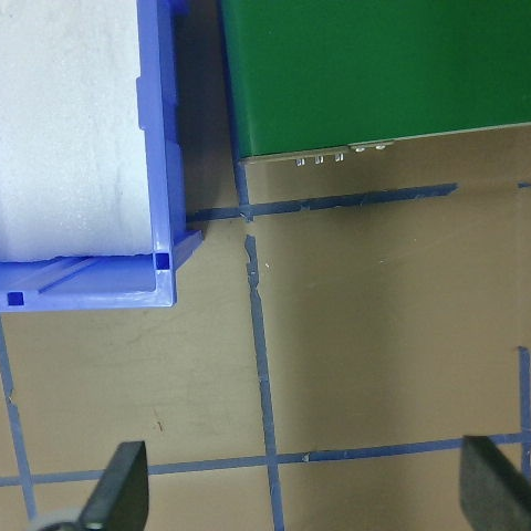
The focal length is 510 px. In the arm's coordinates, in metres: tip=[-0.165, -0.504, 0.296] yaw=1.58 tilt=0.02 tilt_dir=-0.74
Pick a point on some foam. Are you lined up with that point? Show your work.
Foam: at (51, 66)
Going straight down, the gripper lands at: (279, 290)
Error right in the image ≈ -0.172 m
Error up in the image ≈ 0.185 m
Image right, in the arm's axes = (cos(yaw), sin(yaw)) = (cos(1.58), sin(1.58)) = (-0.009, 1.000)
Image up, in the arm's axes = (-sin(yaw), cos(yaw)) = (-1.000, -0.009)
Move = error right × image right + error up × image up = -0.172 × (-0.009, 1.000) + 0.185 × (-1.000, -0.009) = (-0.183, -0.174) m
Target = tip + move = (-0.165, -0.504) + (-0.183, -0.174) = (-0.348, -0.678) m
Distance to move = √((-0.183)² + (-0.174)²) = 0.253 m
Lined up (within 0.02 m)? 0.253 ≥ 0.02, so no
